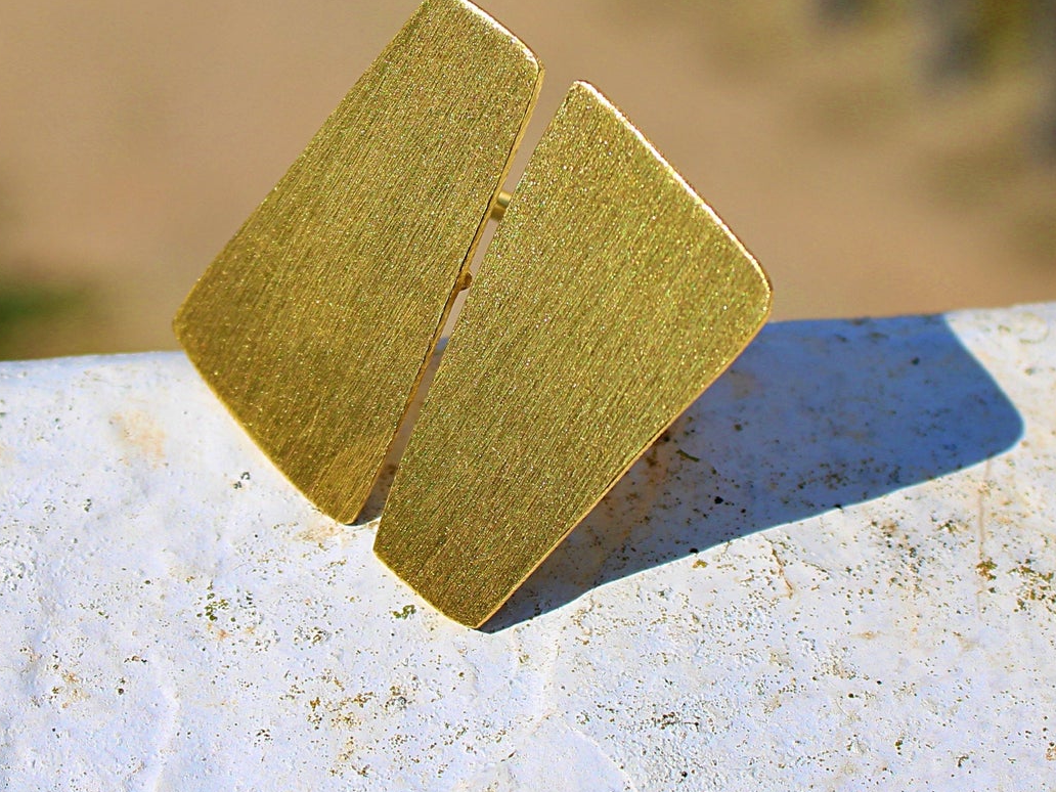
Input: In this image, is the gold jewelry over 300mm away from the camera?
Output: Nope.
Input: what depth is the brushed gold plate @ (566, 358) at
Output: Its depth is about 151mm.
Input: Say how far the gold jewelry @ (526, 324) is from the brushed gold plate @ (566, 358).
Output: About 3mm apart.
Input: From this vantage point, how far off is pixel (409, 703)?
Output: Its depth is about 147mm.
